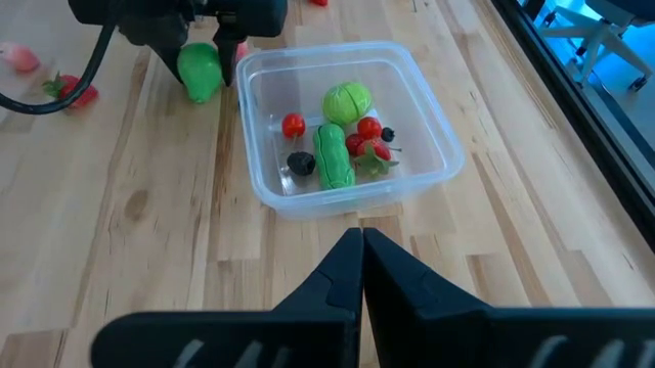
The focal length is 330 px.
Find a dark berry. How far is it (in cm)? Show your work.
Position in the image: (301, 162)
Endpoints: (287, 163), (315, 163)
Size in pixels = 315 - 287 = 28 px
Physical size: about 2.8 cm
Distance from the camera = focal length * physical size / size in pixels = 330 * 2.8 / 28 = 33.0 cm
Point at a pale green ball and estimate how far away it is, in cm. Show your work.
Position in the image: (349, 98)
Endpoints: (323, 113), (369, 93)
Size in pixels = sqrt((369 - 323)^2 + (113 - 93)^2) = 50 px
Physical size: about 5.1 cm
Distance from the camera = focal length * physical size / size in pixels = 330 * 5.1 / 50 = 33.7 cm
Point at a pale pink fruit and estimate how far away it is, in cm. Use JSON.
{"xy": [16, 52], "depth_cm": 35.4}
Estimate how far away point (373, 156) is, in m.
0.314
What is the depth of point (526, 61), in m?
0.458
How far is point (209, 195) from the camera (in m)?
0.307
